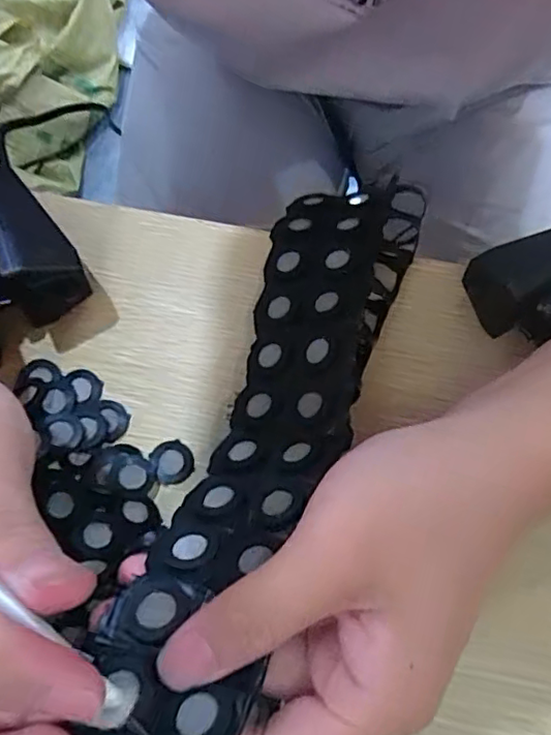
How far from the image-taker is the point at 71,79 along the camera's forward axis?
3.860 ft

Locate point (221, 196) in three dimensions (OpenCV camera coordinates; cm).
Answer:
(-3.9, -13.0, 47.8)

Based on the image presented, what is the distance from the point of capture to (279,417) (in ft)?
0.788

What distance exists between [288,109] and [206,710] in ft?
1.413

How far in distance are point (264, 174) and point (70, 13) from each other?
905 millimetres

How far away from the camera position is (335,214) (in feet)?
0.944

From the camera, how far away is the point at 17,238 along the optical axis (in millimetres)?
259

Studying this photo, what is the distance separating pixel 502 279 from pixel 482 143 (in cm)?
26.1

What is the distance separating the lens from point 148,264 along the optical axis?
0.296 metres

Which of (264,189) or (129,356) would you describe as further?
(264,189)

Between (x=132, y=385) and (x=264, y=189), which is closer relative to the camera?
(x=132, y=385)

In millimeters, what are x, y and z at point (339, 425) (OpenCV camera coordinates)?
(25, 23, 228)

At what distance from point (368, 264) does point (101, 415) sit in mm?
135

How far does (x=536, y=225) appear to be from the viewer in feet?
1.444

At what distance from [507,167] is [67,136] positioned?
92.2 centimetres

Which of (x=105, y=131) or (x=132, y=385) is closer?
(x=132, y=385)

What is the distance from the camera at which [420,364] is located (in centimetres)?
26.8

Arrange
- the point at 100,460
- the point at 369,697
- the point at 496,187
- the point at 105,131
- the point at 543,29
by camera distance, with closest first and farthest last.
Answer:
the point at 369,697
the point at 100,460
the point at 543,29
the point at 496,187
the point at 105,131

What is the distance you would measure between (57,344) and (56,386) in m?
0.021

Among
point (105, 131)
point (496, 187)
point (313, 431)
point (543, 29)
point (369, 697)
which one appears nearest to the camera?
point (369, 697)

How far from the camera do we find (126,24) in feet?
3.827

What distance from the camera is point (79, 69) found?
118.0cm

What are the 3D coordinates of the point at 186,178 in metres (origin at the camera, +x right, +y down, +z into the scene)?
(-0.064, -0.141, 0.472)
